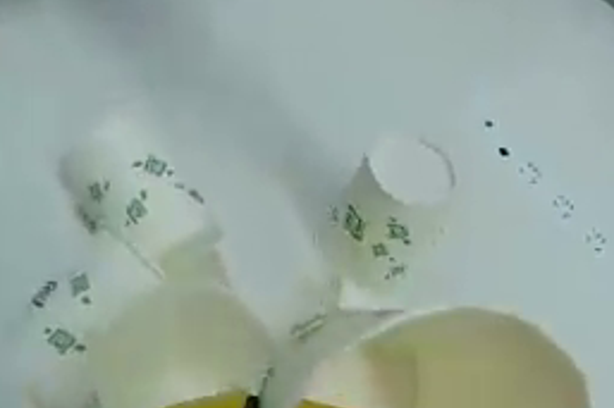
> Need the paper cup at (x=390, y=211)'s length. In centimetres, please.
9.3 cm.
> How wide does the hand have to open to take the paper cup at (x=390, y=211)? In centimetres, please.
5.6 cm.
> What depth does the camera see the paper cup at (x=390, y=211) at? In centimetres, please.
25.9 cm.
